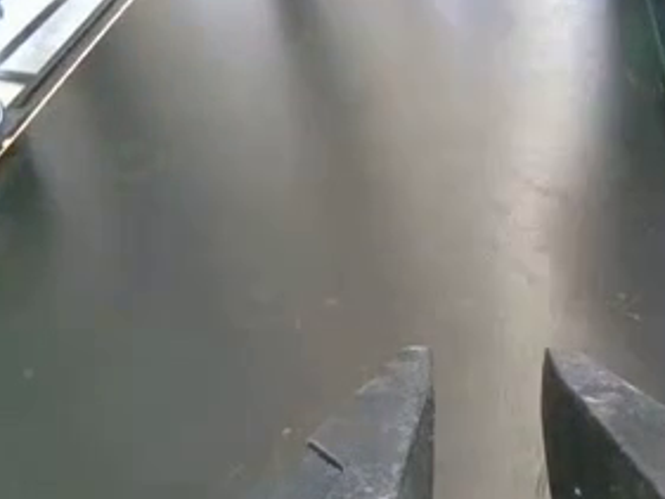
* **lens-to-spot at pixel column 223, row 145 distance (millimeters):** 338
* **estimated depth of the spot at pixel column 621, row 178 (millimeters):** 253
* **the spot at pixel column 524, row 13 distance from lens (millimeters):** 357
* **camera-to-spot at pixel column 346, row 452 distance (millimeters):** 74
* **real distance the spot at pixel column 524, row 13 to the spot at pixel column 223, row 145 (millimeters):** 153
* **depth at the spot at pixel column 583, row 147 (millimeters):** 271
